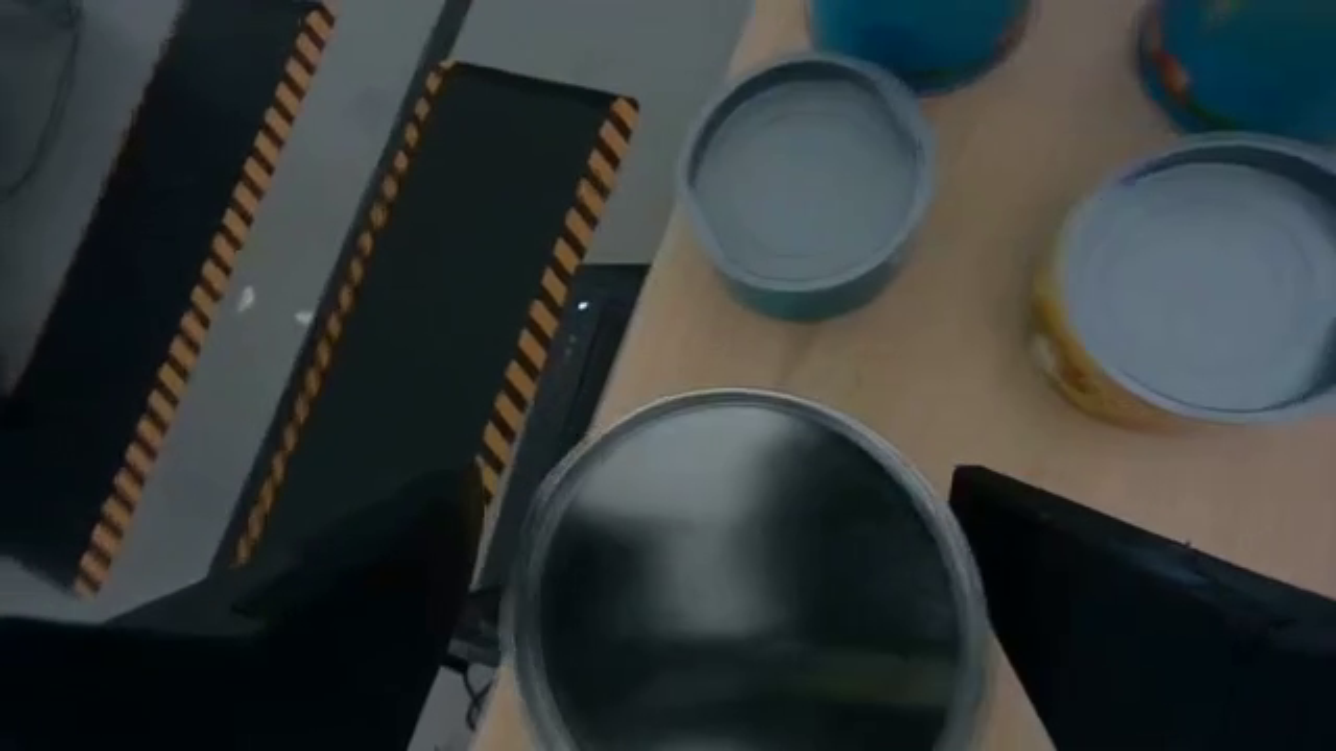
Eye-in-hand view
Q1. Hey, how wide's the can? A rough figure will do. Answer in a sentence.
A1. The true width of the can is 6cm.

Q2. From this vantage point, how far off is the can? A rough figure will do. Answer in a sentence.
A2. From where the picture was taken, the can is about 18cm away.

